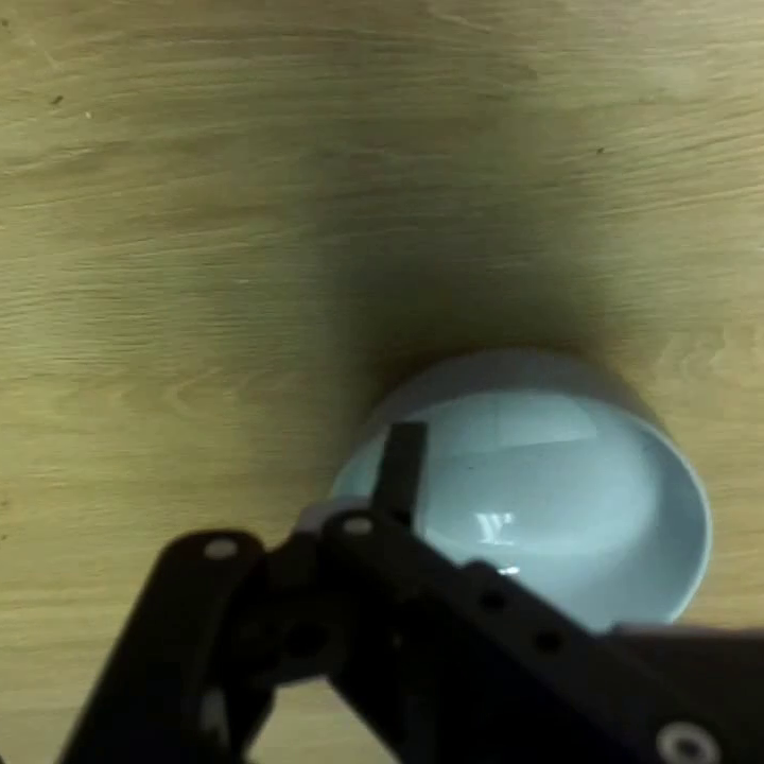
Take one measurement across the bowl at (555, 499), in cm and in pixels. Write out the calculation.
Physical span ≈ 16.3 cm
Edge pixels: (370, 415), (711, 539)
Apparent span = √((711 - 370)² + (539 - 415)²) = 363 px
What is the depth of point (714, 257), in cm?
34.8
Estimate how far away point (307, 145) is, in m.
0.320
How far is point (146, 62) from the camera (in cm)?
30.2
